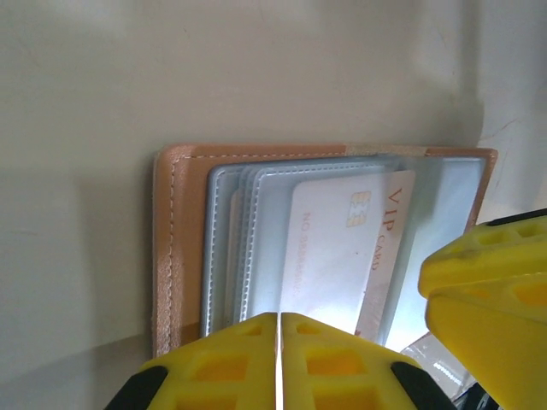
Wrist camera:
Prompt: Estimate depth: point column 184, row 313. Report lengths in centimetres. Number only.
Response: 8.8

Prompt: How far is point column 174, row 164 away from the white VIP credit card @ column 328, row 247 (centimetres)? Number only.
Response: 5.4

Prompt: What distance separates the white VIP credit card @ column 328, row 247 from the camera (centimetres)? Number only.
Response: 10.5

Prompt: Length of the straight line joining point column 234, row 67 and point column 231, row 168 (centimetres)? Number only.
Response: 2.4

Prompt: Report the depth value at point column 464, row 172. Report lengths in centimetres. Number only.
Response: 14.6

